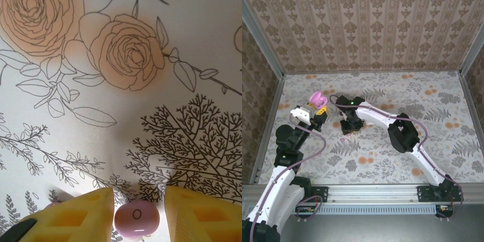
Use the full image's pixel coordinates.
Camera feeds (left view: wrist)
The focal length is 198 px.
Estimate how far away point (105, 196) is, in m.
0.080
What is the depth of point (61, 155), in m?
0.100
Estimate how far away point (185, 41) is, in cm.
6.6
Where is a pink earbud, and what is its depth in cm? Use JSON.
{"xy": [136, 222], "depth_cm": 8.7}
